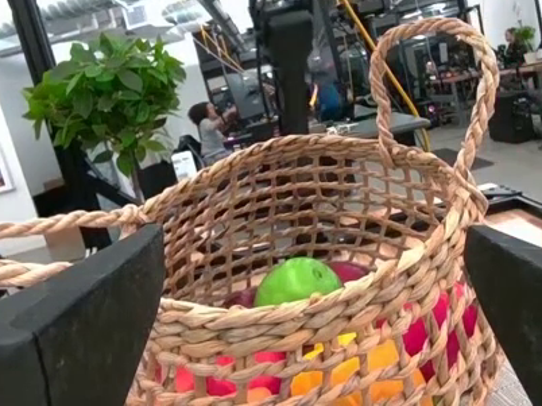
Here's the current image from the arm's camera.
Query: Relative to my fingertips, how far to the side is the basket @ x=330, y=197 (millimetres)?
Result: 40 mm right, approximately.
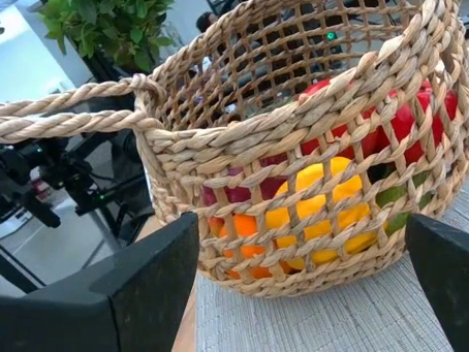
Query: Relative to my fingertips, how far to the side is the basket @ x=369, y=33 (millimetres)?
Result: 90 mm right, approximately.
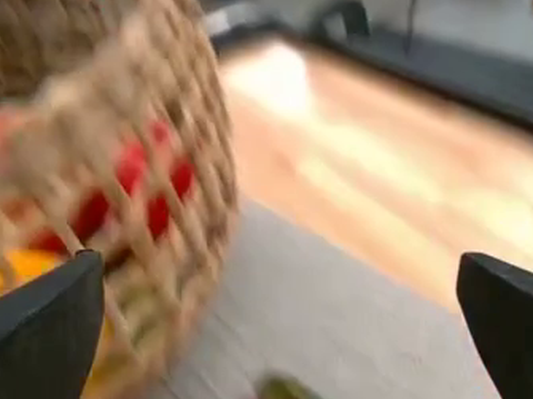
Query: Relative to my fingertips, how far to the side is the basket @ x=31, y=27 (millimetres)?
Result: 162 mm left, approximately.
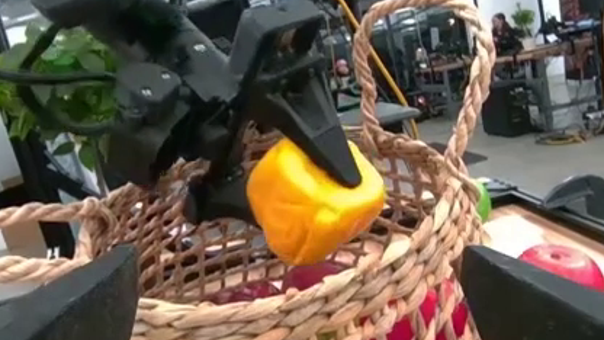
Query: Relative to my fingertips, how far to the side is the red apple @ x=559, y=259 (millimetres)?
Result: 242 mm right, approximately.
